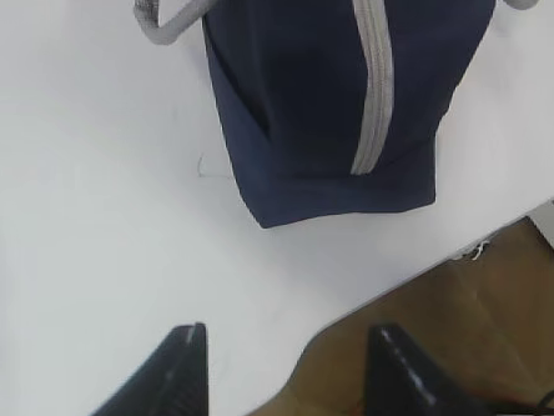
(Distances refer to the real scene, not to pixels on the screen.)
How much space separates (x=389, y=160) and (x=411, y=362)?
273mm

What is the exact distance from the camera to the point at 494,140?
1.598ft

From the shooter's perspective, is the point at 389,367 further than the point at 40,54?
No

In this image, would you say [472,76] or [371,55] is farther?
[472,76]

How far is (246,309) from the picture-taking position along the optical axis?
0.433m

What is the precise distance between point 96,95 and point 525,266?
38.36 inches

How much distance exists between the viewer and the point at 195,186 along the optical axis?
0.469 m

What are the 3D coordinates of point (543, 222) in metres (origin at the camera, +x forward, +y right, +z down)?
(1.219, 0.526, 0.030)

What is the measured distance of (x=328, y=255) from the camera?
17.66 inches

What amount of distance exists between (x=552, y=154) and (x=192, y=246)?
0.942 feet

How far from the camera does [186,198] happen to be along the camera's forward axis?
0.465 metres

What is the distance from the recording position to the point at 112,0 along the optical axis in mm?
535

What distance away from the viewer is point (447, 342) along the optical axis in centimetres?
115.2

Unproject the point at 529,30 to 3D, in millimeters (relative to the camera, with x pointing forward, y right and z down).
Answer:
(527, 215, -151)

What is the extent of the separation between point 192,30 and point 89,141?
0.130 m

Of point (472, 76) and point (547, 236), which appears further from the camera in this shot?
point (547, 236)

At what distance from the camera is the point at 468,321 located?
46.00 inches

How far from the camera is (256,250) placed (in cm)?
45.0

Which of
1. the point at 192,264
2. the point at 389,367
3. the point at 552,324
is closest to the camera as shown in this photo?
the point at 389,367

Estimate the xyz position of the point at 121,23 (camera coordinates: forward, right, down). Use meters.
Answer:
(0.526, -0.133, -0.158)

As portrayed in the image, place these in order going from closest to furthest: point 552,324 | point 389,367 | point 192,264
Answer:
point 389,367 → point 192,264 → point 552,324

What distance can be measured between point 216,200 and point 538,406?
87.3cm

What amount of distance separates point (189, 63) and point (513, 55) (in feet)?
0.889
